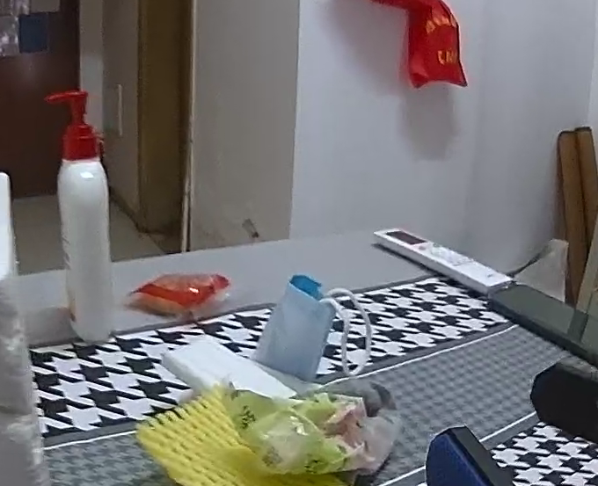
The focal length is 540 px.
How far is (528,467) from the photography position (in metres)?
0.308

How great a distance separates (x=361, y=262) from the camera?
2.085ft

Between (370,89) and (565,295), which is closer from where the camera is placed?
(370,89)

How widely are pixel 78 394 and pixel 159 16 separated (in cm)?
268.2

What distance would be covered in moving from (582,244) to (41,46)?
11.490ft

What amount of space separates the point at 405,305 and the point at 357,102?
114.9 centimetres

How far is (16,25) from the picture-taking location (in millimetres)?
3148

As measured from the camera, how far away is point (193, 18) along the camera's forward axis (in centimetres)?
203.4

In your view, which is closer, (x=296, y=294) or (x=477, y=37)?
(x=296, y=294)

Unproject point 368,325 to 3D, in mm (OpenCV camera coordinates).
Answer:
(63, 73, 479)

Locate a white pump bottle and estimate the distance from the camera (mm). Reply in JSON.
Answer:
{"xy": [85, 252], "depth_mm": 383}

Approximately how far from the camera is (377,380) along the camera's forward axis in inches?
15.66

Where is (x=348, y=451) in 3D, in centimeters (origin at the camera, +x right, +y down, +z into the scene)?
(2.8, 10.5, 26.1)

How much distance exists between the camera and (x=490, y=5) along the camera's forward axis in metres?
1.747

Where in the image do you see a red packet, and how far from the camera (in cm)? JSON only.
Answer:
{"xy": [180, 289], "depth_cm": 46.9}

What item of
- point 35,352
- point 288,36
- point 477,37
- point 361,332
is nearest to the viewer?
point 35,352

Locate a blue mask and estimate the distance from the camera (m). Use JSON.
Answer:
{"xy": [292, 335], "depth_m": 0.351}

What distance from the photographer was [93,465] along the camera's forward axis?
27.9cm

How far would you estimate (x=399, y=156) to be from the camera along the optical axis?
67.62 inches

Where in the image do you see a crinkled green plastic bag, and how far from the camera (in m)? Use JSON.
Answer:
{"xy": [289, 435], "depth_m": 0.237}

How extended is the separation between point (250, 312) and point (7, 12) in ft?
11.900

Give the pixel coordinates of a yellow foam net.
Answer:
(252, 485)
